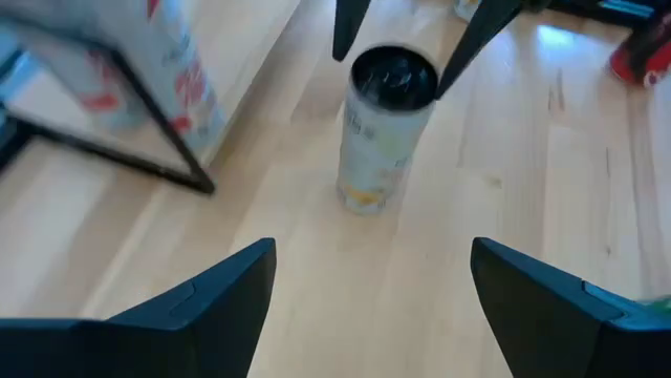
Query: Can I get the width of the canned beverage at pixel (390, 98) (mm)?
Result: 51 millimetres
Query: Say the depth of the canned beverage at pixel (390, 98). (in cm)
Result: 19.8 centimetres
